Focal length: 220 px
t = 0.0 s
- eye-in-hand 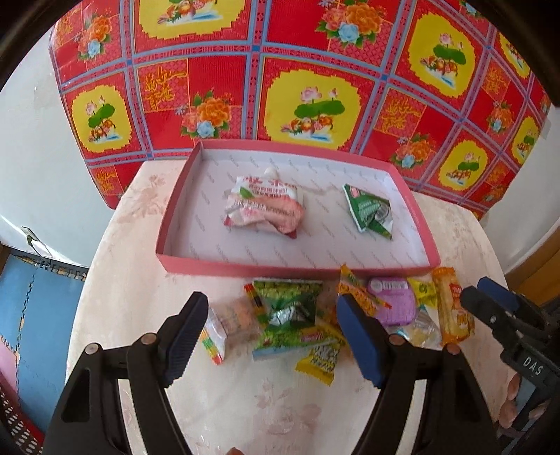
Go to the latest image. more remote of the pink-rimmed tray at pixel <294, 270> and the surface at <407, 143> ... The surface at <407, 143>.
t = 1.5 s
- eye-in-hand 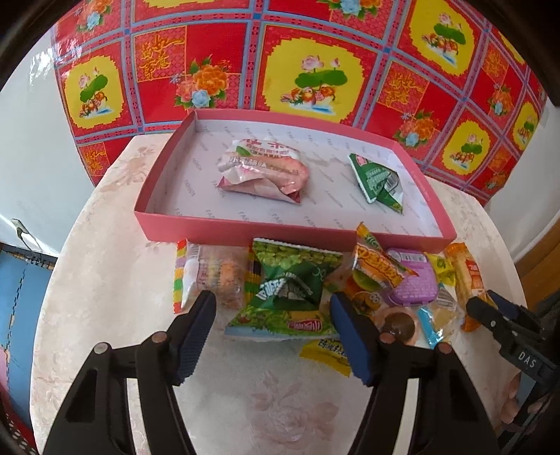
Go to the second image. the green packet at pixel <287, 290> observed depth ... 10.1 centimeters.
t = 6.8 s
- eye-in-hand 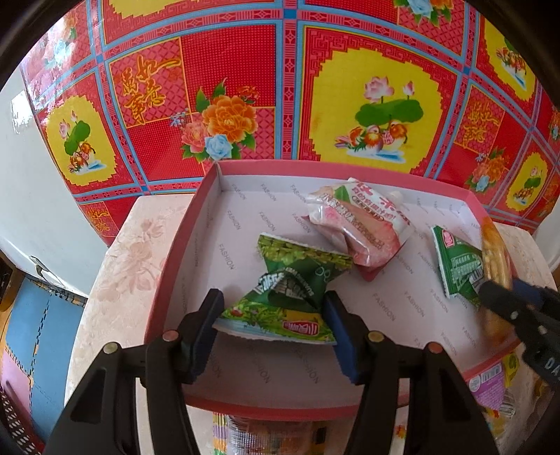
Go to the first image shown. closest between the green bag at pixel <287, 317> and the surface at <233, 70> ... The green bag at pixel <287, 317>.
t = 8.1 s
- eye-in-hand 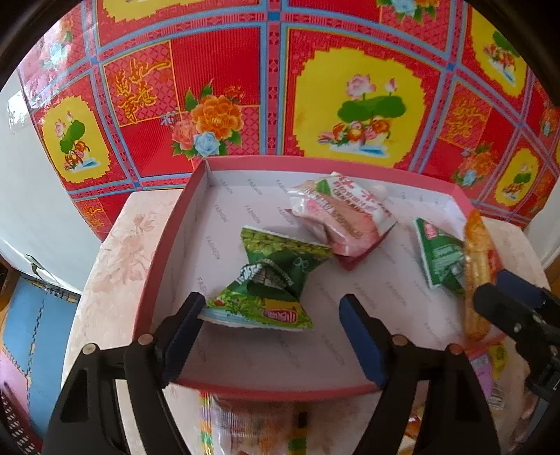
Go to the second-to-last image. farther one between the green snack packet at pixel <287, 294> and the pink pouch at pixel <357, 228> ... The pink pouch.
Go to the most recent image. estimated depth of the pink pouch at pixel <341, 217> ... 13.2 centimeters.
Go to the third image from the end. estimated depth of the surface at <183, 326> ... 8.0 centimeters.
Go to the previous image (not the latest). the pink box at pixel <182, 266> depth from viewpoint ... 12.2 centimeters.
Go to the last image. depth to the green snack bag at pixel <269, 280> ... 10.3 centimeters.
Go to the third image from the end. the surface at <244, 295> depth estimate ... 11.8 centimeters.
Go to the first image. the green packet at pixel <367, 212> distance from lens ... 20.8 centimeters.
